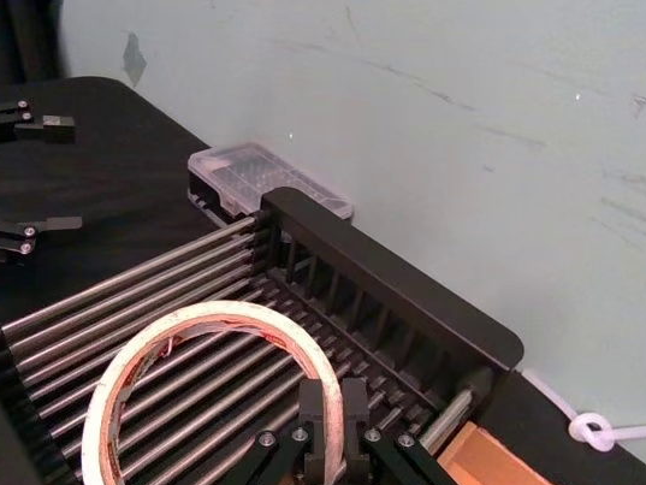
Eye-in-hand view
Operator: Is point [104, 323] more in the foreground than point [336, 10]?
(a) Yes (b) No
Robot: a
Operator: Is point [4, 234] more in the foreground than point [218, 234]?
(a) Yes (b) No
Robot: a
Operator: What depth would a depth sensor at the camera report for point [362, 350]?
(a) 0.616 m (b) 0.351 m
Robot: b
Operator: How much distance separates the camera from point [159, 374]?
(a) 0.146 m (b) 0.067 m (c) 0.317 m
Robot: c
